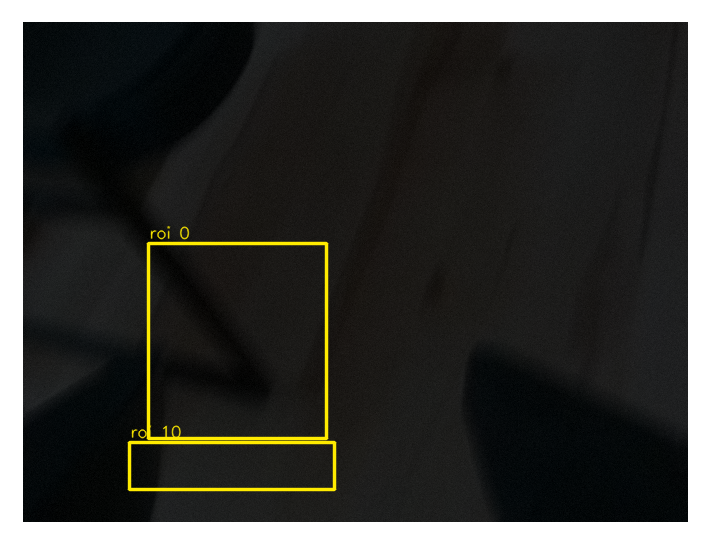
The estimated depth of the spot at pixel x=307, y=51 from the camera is 17.9 inches.
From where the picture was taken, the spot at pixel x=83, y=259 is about 15.6 inches away.
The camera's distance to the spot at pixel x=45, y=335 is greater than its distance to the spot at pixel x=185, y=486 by 2.6 inches.
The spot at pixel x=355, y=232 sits 14.3 inches from the camera.
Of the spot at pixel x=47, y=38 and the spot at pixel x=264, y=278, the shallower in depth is the spot at pixel x=47, y=38.
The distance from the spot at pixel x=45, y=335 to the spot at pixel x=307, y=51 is 9.5 inches.
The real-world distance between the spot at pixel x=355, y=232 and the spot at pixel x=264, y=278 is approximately 2.1 inches.
